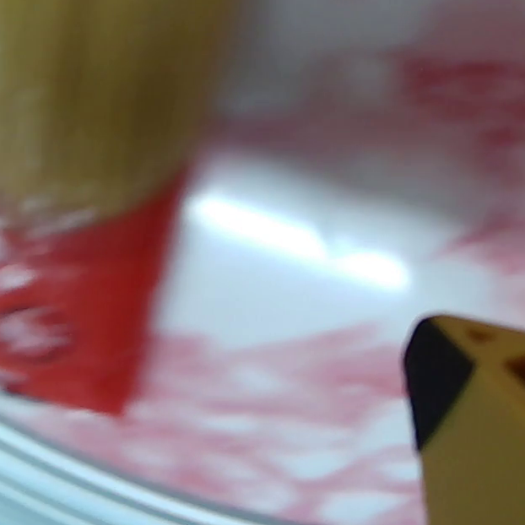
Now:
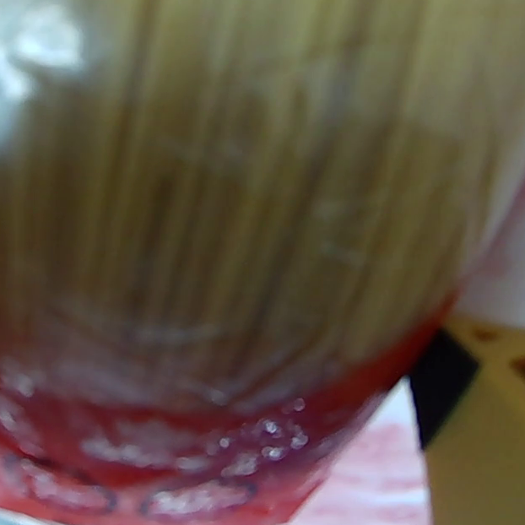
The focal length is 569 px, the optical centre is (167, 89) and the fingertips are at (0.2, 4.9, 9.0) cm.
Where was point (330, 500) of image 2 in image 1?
[164, 418]
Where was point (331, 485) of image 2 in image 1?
[161, 400]
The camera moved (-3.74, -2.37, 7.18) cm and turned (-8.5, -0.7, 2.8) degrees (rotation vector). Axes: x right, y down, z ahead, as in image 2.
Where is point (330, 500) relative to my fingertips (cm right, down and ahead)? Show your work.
Same point in image 1: (164, 418)
Lens distortion: too large to triangulate
Depth ≈ 11.6 cm
Right of the camera ≈ 4.5 cm
Down from the camera ≈ 11.2 cm
From the fingertips = (right, down, depth) − fingertips = (4.5, 11.2, 11.6) − (0.2, 4.9, 9.0) = (4.3, 6.3, 2.6) cm
If I closed now, would that point be between the fingertips? no
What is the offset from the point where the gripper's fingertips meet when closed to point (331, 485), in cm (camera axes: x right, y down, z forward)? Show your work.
Same point in image 1: (161, 400)
Lens distortion: too large to triangulate
Depth ≈ 11.3 cm
Right of the camera ≈ 4.3 cm
Down from the camera ≈ 10.3 cm
From the fingertips = (right, down, depth) − fingertips = (4.3, 10.3, 11.3) − (0.2, 4.9, 9.0) = (4.1, 5.4, 2.3) cm
If I closed now, would that point be between the fingertips? no
